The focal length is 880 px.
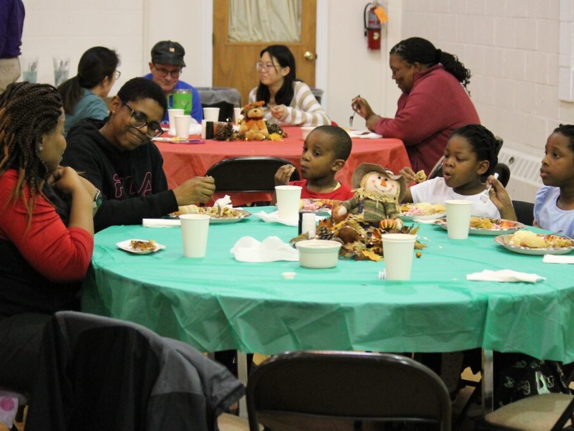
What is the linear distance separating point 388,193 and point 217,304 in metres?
0.95

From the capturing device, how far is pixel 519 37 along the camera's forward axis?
649 centimetres

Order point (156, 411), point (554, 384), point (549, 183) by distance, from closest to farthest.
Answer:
point (156, 411), point (554, 384), point (549, 183)

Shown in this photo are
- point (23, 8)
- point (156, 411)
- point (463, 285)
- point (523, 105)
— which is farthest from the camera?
point (23, 8)

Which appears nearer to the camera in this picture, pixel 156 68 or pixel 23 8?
pixel 156 68

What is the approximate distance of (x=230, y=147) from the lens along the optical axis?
16.6 feet

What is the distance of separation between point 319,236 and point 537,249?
2.16 ft

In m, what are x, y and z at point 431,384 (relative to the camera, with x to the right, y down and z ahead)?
(0.31, 0.37, 1.92)

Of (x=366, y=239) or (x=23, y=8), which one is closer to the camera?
(x=366, y=239)

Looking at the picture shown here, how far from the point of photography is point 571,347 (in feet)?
7.87

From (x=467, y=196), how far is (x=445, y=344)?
1.59m

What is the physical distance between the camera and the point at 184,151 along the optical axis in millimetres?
4875

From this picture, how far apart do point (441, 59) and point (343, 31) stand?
3.90 metres

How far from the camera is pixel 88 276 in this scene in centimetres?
258

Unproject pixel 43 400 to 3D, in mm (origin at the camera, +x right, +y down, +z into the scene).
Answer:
(-546, 416, 1979)

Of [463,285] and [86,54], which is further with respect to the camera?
[86,54]

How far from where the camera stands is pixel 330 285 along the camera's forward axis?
2.32 meters

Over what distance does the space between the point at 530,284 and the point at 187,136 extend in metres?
3.24

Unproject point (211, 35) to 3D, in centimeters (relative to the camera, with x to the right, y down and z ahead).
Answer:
(-79, -186, 916)

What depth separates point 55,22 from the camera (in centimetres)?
871

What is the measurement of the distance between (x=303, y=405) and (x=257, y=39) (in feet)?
24.9

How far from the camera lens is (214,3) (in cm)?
912

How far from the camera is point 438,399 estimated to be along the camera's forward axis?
198 centimetres
